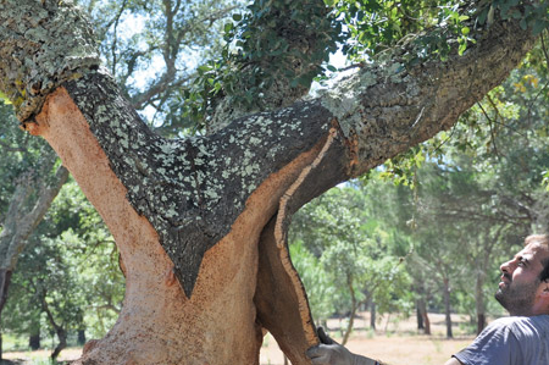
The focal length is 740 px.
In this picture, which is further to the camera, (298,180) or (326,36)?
(326,36)

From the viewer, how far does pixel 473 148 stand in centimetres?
773

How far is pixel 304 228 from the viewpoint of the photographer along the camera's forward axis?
21.1 meters

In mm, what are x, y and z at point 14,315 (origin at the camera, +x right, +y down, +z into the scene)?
(-9658, 4923, 26849)

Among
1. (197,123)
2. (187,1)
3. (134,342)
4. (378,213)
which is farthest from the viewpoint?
(378,213)

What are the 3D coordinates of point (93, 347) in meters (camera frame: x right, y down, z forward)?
(-0.70, 0.64, 2.82)

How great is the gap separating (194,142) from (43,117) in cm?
64

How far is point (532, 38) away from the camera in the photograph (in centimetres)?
353

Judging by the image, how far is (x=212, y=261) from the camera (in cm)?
285

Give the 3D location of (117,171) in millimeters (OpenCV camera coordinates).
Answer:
(-612, -43, 2873)

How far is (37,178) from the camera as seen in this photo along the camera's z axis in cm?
1776

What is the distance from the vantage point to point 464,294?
2091 inches

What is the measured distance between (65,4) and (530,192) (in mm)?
18311

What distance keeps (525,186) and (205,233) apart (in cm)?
1806

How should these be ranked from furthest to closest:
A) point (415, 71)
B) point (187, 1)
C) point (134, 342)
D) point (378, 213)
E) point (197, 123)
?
point (378, 213) > point (187, 1) > point (197, 123) > point (415, 71) > point (134, 342)

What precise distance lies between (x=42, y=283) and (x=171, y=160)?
22.3 m

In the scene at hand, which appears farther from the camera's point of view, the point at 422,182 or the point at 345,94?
the point at 422,182

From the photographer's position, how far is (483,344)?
8.79 feet

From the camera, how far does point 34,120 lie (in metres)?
3.12

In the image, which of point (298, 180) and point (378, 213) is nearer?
point (298, 180)

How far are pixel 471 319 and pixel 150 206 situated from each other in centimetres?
6600

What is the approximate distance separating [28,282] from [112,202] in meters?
22.3

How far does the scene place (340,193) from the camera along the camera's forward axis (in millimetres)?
25016
